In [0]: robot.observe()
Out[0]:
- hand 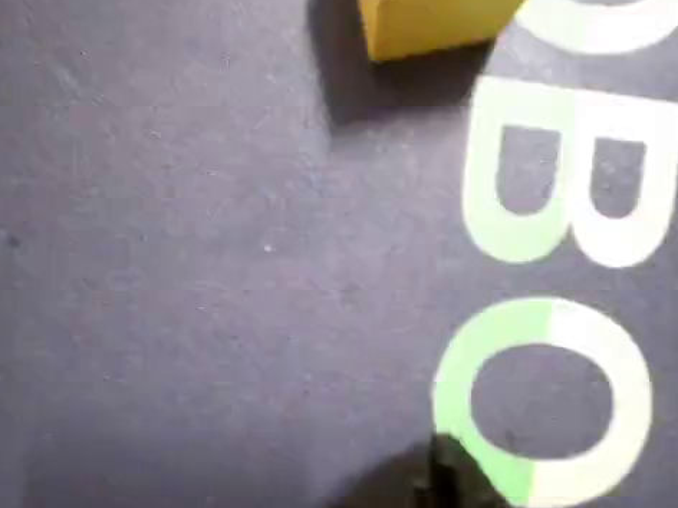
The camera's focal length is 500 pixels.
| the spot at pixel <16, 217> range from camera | 10 cm |
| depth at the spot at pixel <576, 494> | 11 cm |
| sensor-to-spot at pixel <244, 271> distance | 10 cm |
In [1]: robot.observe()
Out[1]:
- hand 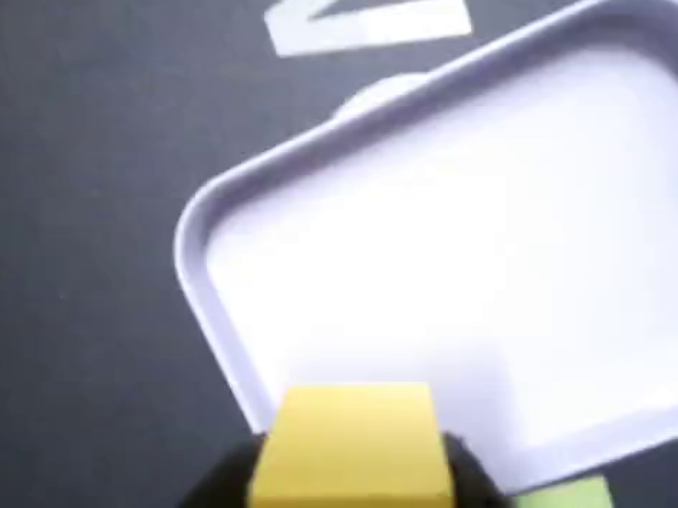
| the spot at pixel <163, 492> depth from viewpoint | 13 cm |
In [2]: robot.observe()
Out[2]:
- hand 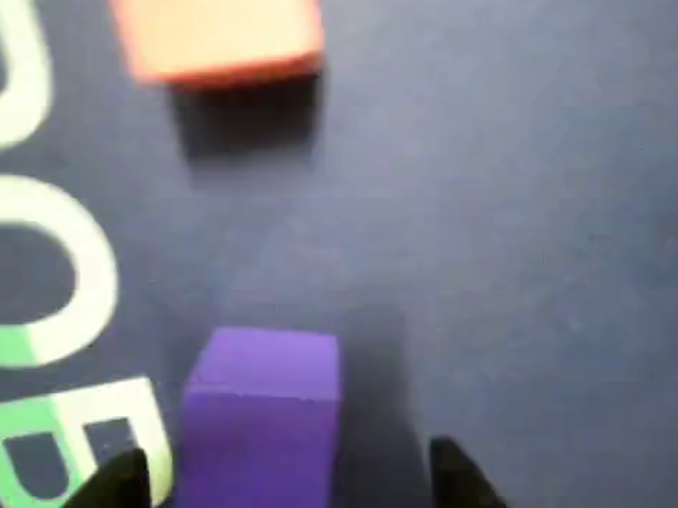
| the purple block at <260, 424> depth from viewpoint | 9 cm |
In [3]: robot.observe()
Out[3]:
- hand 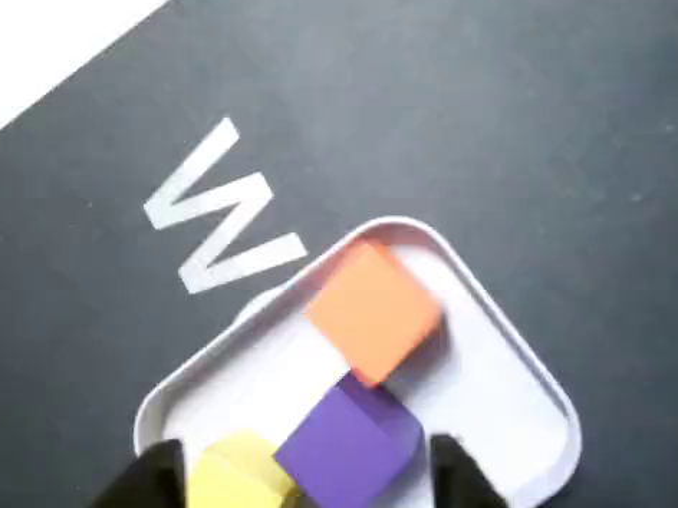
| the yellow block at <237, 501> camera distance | 12 cm |
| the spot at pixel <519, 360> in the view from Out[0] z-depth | 11 cm |
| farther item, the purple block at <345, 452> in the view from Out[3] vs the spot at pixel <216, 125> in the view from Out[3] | the spot at pixel <216, 125> in the view from Out[3] |
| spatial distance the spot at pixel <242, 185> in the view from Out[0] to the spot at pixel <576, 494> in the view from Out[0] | 10 cm |
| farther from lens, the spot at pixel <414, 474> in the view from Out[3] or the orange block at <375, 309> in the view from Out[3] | the spot at pixel <414, 474> in the view from Out[3] |
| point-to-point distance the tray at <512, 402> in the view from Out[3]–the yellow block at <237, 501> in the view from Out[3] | 8 cm |
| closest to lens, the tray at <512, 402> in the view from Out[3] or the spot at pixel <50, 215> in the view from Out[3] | the tray at <512, 402> in the view from Out[3] |
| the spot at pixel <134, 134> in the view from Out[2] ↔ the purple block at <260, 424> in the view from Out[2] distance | 6 cm |
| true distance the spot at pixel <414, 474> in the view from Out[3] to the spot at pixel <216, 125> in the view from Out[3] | 12 cm |
